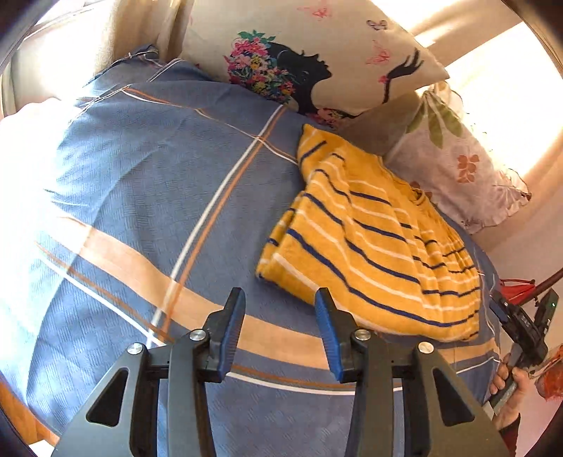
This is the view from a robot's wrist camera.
[request] distance camera the blue bed cover at pixel (141, 183)
I need it in cm. (Use null if it's out of view.)
[reply] around 15.8 centimetres
[request] Locate a cream pillow and estimate the distance from the camera (cm). (Use null if it's out of view.)
[reply] (317, 60), 21.7 centimetres
[request] Find a yellow sweater and give the pixel. (Use null if it's out of view.)
[reply] (369, 239)
